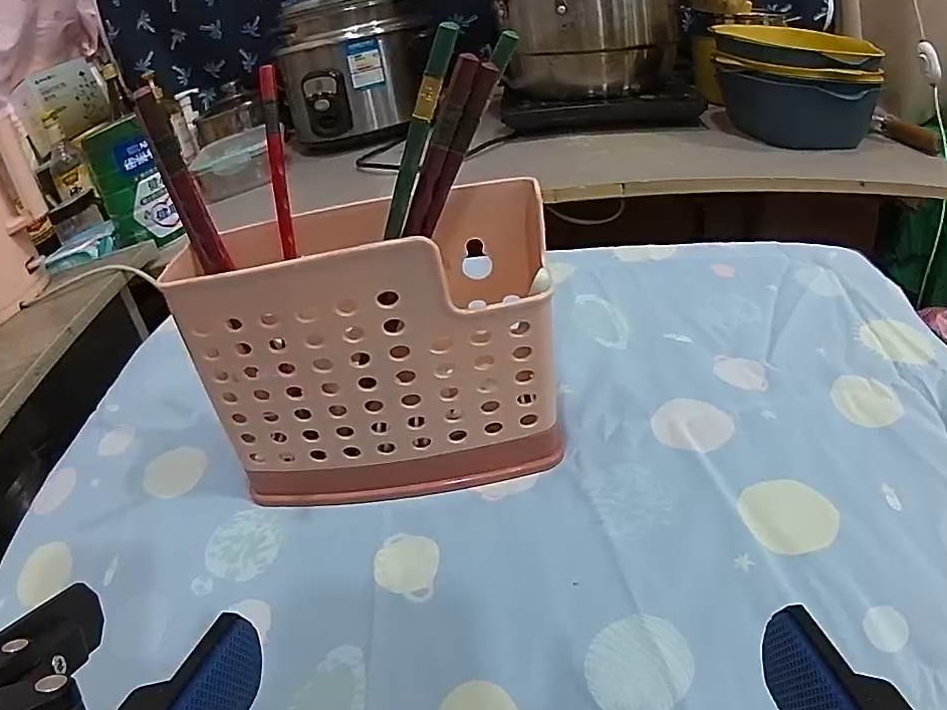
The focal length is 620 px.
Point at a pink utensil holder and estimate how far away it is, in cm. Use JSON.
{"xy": [368, 366], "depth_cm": 28.4}
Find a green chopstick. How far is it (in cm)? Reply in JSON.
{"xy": [446, 35], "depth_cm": 18.0}
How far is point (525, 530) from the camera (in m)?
0.307
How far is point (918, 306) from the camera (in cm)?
77.9
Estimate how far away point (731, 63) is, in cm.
63.4
